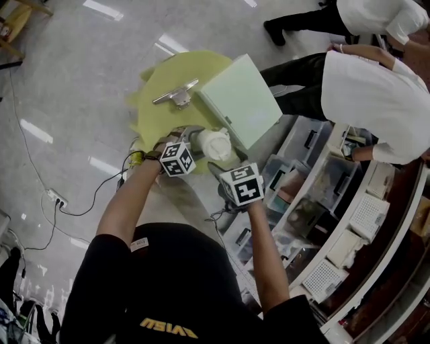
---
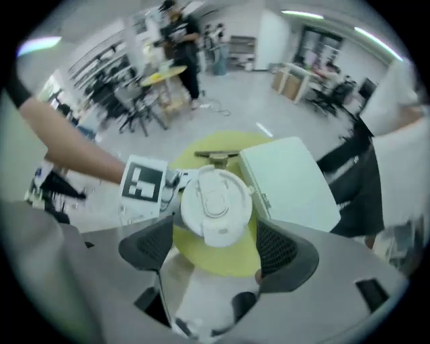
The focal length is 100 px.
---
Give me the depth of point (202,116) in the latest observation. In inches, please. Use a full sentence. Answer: The camera sees point (202,116) in the latest observation at a depth of 60.6 inches.
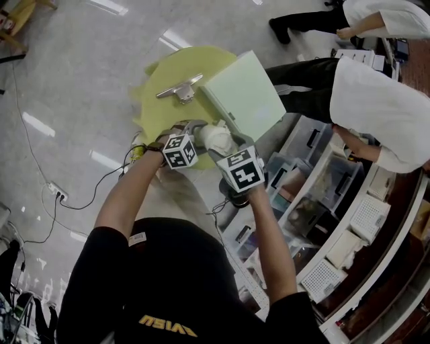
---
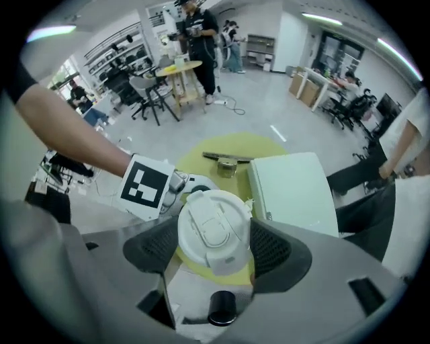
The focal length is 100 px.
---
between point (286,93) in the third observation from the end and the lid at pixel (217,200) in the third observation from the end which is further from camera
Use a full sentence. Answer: Comparing point (286,93) in the third observation from the end with the lid at pixel (217,200) in the third observation from the end, the object at greater depth is point (286,93) in the third observation from the end.
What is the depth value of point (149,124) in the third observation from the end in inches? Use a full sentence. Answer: The z-distance from the camera to point (149,124) in the third observation from the end is 61.8 inches.
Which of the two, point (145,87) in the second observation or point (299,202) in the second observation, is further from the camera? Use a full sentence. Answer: Comparing point (299,202) in the second observation and point (145,87) in the second observation, the more distant object is point (145,87) in the second observation.
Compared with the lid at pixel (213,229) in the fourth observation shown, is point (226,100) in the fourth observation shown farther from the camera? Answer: yep
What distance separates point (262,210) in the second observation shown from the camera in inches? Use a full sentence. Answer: Relative to the camera, point (262,210) in the second observation shown sits at a depth of 9.1 inches.
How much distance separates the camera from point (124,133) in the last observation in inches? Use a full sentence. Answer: From where the picture was taken, point (124,133) in the last observation is about 60.2 inches away.
